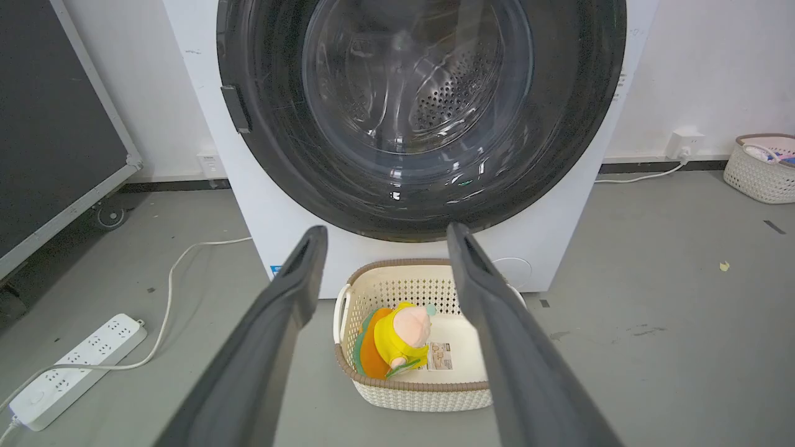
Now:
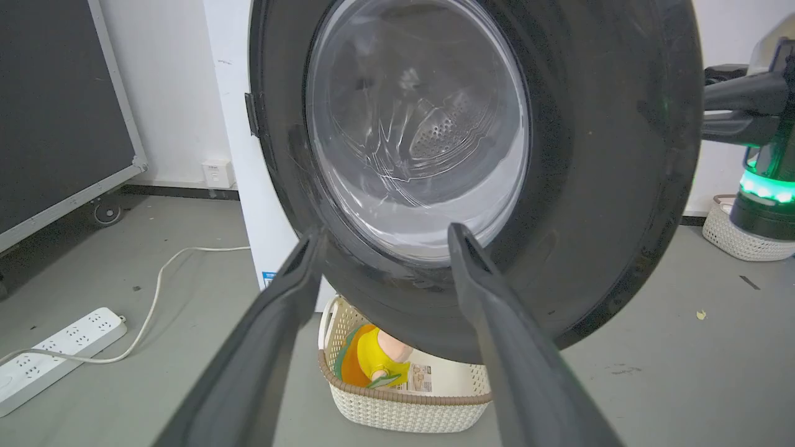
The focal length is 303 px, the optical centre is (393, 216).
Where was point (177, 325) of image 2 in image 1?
[195, 324]
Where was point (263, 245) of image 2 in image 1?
[265, 234]
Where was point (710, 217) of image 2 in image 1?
[732, 160]
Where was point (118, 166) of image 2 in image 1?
[113, 168]
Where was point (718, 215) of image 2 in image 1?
[740, 158]
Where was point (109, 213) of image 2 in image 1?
[113, 216]
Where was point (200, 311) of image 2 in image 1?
[216, 308]
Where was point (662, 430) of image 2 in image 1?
[687, 390]
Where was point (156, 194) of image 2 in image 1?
[156, 190]
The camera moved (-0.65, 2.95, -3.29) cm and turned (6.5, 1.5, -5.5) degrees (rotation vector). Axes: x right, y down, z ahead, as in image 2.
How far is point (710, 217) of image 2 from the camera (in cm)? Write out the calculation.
In image 1: (732, 160)
Lens distortion: too large to triangulate
Depth ≈ 105.3 cm
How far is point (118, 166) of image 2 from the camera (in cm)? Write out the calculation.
In image 1: (113, 168)
Lens distortion: too large to triangulate
Depth ≈ 97.3 cm
